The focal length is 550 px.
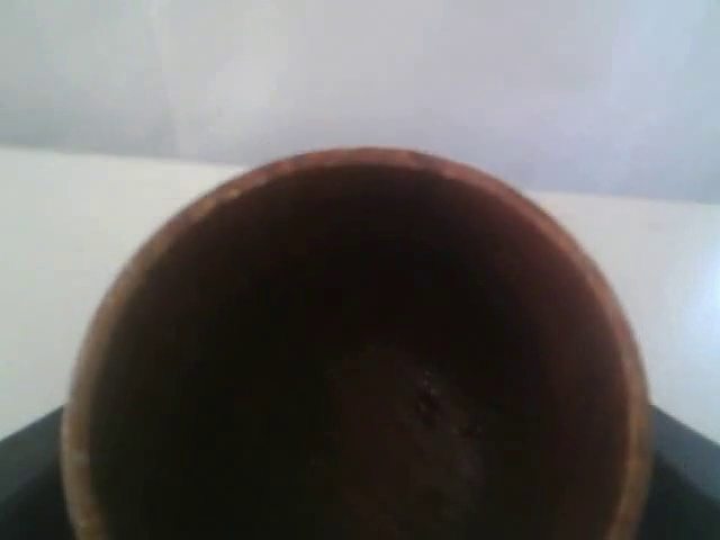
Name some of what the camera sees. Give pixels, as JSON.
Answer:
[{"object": "brown wooden cup", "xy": [348, 349]}]

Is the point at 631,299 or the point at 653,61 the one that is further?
the point at 653,61

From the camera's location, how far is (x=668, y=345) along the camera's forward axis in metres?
0.258

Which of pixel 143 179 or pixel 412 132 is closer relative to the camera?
pixel 143 179

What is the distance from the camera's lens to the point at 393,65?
0.340m

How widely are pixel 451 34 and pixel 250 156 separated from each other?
0.153m

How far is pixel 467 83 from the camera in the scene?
0.349 meters

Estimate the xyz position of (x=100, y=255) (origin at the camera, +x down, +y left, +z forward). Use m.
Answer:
(0.005, 0.121, 0.262)

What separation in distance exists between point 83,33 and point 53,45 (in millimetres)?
22

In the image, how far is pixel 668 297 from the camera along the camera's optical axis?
11.15 inches

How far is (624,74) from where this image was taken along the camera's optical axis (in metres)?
0.348

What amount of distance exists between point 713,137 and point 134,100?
384mm

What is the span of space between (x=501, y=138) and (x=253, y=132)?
0.166 m

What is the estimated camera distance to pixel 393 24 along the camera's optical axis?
32.4 centimetres

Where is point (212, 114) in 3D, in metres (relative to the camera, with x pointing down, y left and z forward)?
(-0.085, 0.095, 0.361)

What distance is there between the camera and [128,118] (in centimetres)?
36.3

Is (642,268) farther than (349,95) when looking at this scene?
No

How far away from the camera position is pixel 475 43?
13.10 inches
